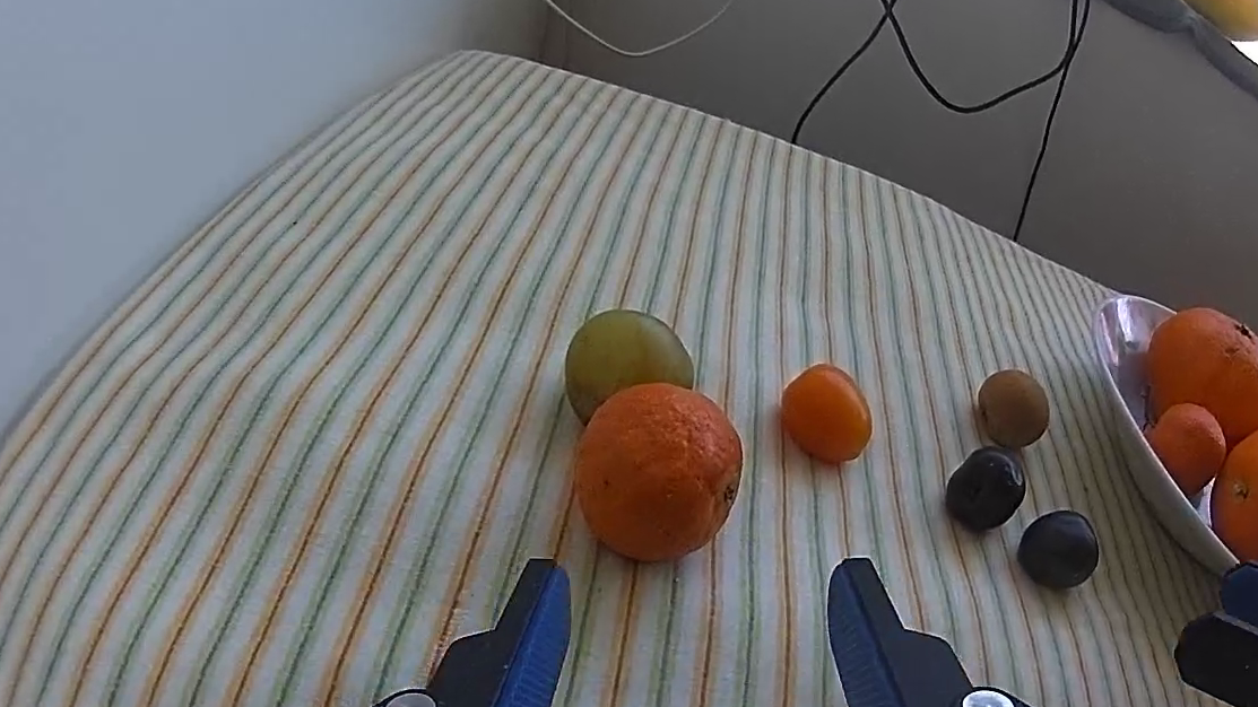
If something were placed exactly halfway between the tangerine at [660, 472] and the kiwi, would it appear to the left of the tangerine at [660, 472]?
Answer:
no
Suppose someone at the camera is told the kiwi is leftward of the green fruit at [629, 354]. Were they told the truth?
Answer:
no
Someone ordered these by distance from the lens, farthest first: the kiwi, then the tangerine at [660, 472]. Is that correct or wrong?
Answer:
correct
